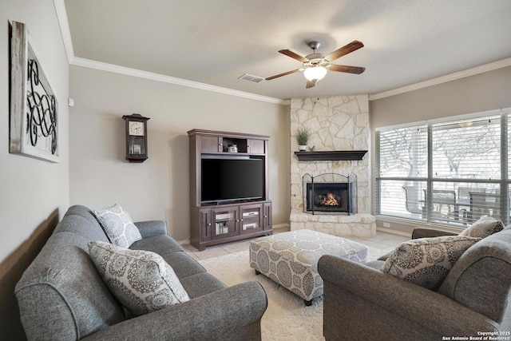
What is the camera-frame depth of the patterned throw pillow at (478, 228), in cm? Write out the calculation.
Opposite edges: (460, 236), (499, 219)
Actual span across the view ≈ 26.5 cm
Span in the image = √((499 − 460)² + (236 − 219)²) = 43 px
Focal length ≈ 240 px
Depth = focal length × actual span ÷ span in the image = 240 × 26.5 ÷ 43 = 147.9 cm
